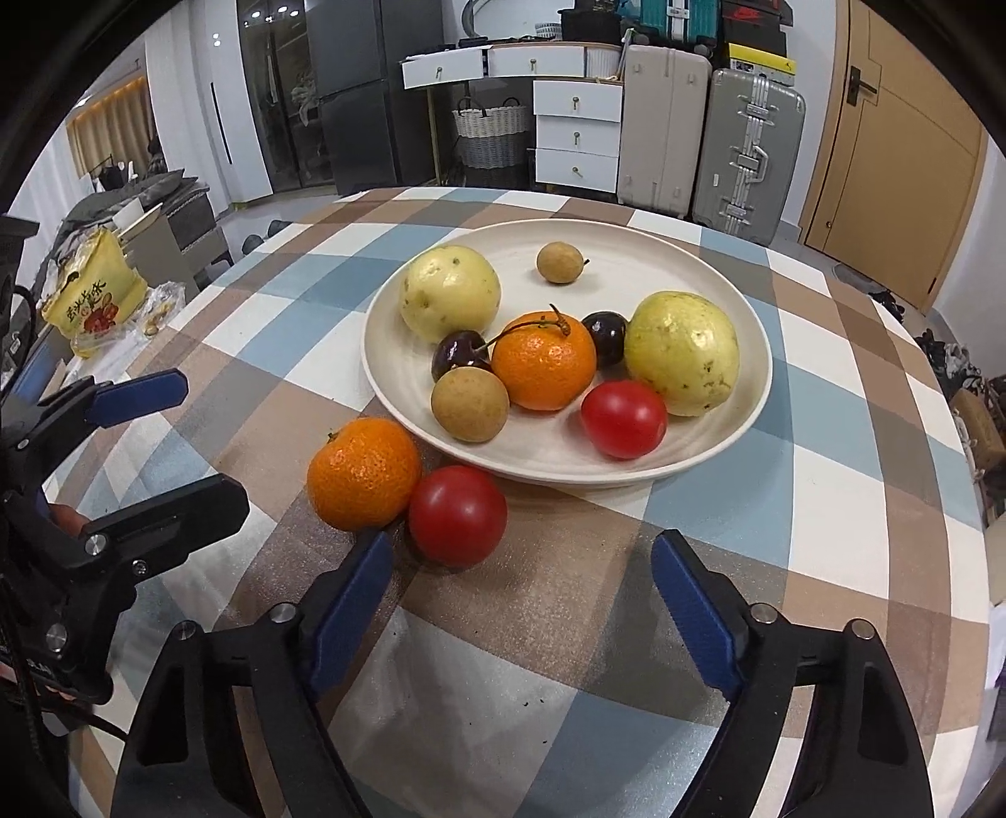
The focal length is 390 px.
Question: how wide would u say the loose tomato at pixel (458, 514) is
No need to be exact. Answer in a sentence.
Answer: I'd estimate 0.03 m.

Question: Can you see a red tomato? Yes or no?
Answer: yes

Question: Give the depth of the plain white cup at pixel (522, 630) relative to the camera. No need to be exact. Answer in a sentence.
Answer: I can't answer that: there isn't a plain white cup in the photo.

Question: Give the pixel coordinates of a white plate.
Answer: (671, 268)

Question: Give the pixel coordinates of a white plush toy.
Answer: This photo doesn't show any white plush toy.

